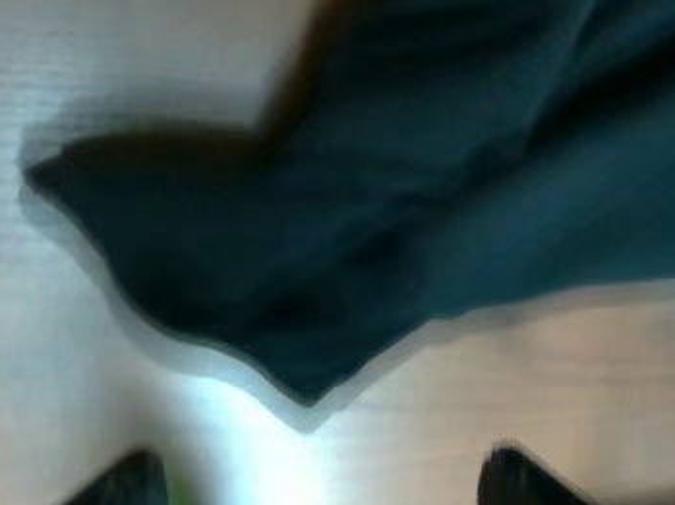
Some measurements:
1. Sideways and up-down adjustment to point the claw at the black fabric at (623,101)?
Move the gripper 111 mm to the right and 21 mm up.
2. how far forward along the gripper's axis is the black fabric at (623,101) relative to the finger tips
The black fabric at (623,101): 163 mm.
